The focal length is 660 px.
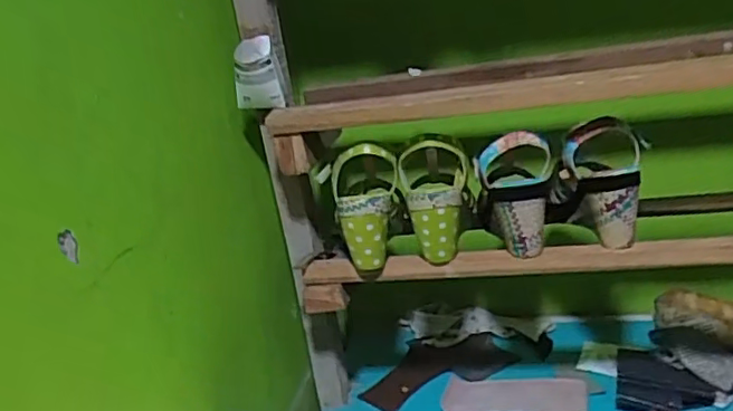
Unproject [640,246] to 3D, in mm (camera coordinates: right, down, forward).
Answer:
(297, 44, 708)

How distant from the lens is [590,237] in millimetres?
796

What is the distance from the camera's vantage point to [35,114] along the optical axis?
47.4cm

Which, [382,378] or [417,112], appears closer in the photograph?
[417,112]

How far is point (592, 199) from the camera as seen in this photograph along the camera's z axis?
71.2cm

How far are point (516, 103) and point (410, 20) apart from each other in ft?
1.308

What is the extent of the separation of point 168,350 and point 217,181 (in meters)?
0.193

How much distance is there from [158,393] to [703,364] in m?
0.690

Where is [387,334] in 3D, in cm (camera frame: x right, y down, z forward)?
(3.5, 21.9, 111.1)

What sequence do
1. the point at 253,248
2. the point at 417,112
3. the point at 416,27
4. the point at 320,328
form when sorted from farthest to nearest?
the point at 416,27, the point at 320,328, the point at 253,248, the point at 417,112

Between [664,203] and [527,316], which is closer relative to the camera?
[664,203]

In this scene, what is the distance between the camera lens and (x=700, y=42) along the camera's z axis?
2.424 ft

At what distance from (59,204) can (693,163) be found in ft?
2.820

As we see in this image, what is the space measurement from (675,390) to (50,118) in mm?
774

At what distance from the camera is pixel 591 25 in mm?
1089

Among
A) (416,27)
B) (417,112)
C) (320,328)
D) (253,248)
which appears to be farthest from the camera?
(416,27)

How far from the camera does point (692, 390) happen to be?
0.827m

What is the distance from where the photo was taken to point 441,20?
1.048 m

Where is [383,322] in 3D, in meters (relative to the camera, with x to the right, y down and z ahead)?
(0.029, 0.198, 1.110)

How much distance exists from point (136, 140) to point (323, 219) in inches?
14.40

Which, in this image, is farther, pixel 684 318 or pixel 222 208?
pixel 684 318

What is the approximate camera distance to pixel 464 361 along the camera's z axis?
0.989m

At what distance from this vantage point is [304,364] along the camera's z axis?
918 mm
